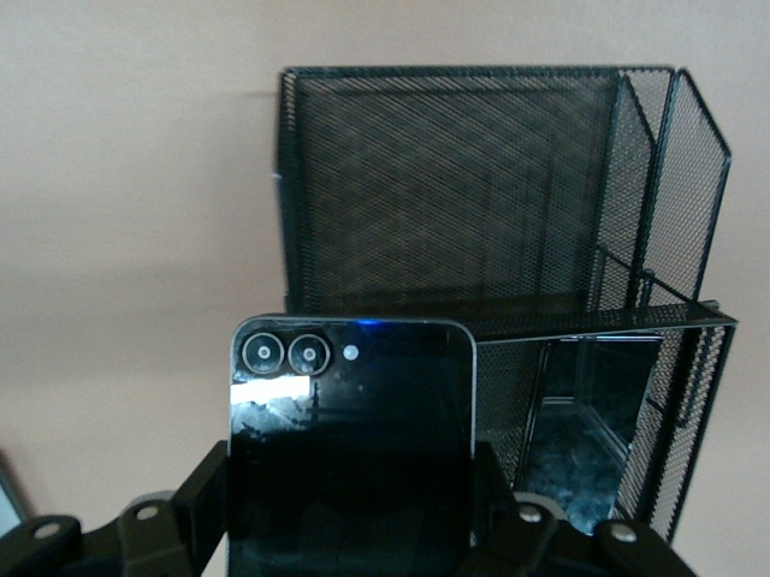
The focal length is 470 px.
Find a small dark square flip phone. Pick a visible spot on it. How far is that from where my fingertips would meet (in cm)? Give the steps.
Where the fingertips would meet: pixel (357, 459), depth ≈ 16.4 cm
Small dark square flip phone: pixel (349, 445), depth ≈ 14.8 cm
Ahead = object depth − fingertip depth = 14.8 − 16.4 = -1.6 cm
Right of the fingertips ≈ -0.1 cm
Down from the fingertips ≈ -1.0 cm
Straight-line distance = √(ahead² + right² + down²) = √((-1.6)² + (-0.1)² + (-1.0)²) = 1.9 cm
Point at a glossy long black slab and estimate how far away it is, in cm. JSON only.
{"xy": [593, 415], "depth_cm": 28.8}
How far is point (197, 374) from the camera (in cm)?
39.6
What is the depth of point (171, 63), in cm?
31.0
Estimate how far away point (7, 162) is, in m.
0.321
